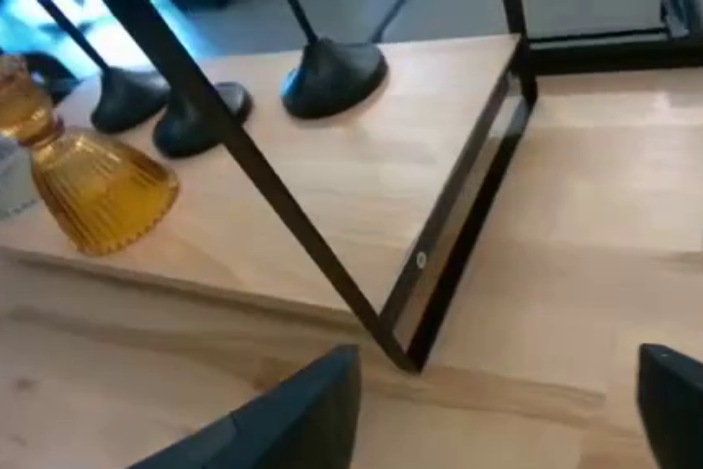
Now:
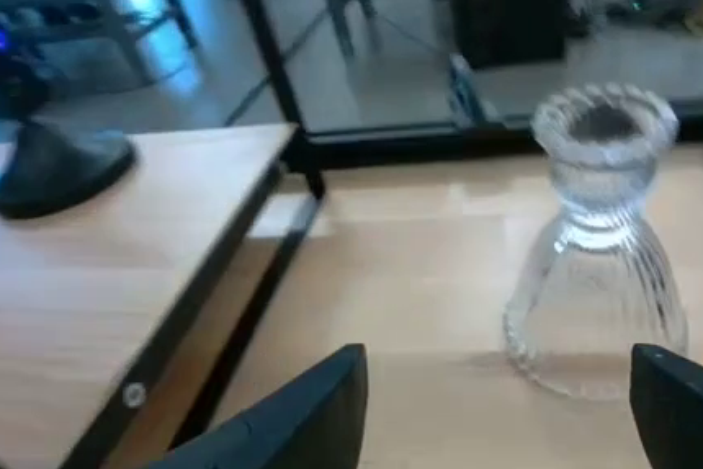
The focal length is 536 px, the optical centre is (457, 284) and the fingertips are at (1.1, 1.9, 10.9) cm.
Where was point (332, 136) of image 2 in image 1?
[546, 42]
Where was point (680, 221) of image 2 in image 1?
out of view
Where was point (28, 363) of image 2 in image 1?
[346, 232]
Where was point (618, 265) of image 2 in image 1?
out of view
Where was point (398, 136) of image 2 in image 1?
[608, 43]
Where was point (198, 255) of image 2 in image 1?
[453, 157]
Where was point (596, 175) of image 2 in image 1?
out of view
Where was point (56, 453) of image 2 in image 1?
[382, 295]
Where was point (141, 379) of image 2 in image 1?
[423, 249]
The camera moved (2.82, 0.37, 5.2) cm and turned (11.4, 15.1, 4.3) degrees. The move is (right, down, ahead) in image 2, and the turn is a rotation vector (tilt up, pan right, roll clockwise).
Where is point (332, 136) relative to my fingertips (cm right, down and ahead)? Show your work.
Match in image 1: (546, 42)
Lens distortion: small
Without the rotation = (546, 42) rotated by (-11.4, -15.1, -4.3) degrees = (389, 162)
Parallax in x = 389 − 332 = 57 px
Pixels from centre = 389 − 457 = -68 px
Depth = (focal length × move right − pixels from centre × move ahead) ÷ parallax = (536 × 2.82 − (-68) × 5.2) ÷ 57 = (1511.52 − (-353.6)) ÷ 57 = 1865.12 ÷ 57 = 32.7 cm
Right of the camera = (x − centre x) × depth ÷ focal length = (332 − 457) × 32.7 ÷ 536 = -7.6 cm
Down from the camera = (y − centre y) × depth ÷ focal length = (136 − 284) × 32.7 ÷ 536 = -9.0 cm
Offset = (right, down, depth) − fingertips = (-7.6, -9.0, 32.7) − (1.1, 1.9, 10.9) = (-8.7, -10.9, 21.8) cm
Would the fingertips close on that exact spot? no
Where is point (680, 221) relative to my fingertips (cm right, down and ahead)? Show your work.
Match in image 1: out of view, so can't triangulate
Estimated depth ≈ 25.4 cm
Right of the camera = (x − centre x) × depth ÷ focal length = (680 − 457) × 25.4 ÷ 536 = 10.6 cm
Down from the camera = (y − centre y) × depth ÷ focal length = (221 − 284) × 25.4 ÷ 536 = -3.0 cm
Offset = (right, down, depth) − fingertips = (10.6, -3.0, 25.4) − (1.1, 1.9, 10.9) = (9.5, -4.9, 14.5) cm
Would the fingertips close on that exact spot? no
